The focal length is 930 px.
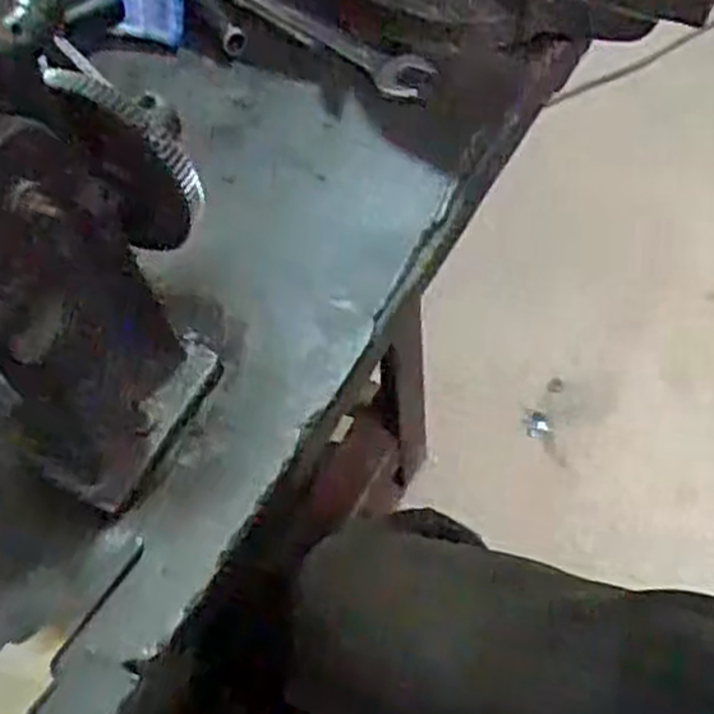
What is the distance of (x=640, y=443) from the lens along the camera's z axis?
106.0 cm

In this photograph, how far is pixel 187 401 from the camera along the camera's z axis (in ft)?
1.316

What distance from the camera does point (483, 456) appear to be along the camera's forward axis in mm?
1018

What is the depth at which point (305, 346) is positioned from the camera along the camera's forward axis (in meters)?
0.429

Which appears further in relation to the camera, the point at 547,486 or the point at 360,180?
the point at 547,486

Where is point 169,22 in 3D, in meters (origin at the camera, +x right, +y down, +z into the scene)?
(-0.109, -0.196, 0.543)

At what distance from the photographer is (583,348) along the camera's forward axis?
1152mm

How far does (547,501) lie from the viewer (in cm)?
101.2

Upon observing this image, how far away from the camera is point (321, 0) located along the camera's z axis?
1.864 ft

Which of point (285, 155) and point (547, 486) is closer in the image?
point (285, 155)

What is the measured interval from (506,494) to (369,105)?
59.5 cm

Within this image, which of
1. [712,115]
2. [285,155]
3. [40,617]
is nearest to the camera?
[40,617]

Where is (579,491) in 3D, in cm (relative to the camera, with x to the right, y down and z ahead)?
(24.6, 14.8, 102.1)

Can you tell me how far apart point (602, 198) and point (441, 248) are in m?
0.846

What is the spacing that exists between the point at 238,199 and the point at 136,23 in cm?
14.6

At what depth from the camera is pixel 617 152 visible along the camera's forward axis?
1212 mm

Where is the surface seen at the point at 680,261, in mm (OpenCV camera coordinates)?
(456, -135, 1289)

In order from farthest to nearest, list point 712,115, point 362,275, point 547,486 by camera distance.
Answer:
1. point 712,115
2. point 547,486
3. point 362,275

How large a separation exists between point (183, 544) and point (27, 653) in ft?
0.217

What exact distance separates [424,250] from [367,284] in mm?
37

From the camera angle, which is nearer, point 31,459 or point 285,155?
point 31,459

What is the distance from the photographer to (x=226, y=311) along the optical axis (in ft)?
1.431

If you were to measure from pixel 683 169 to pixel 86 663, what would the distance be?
1096 mm
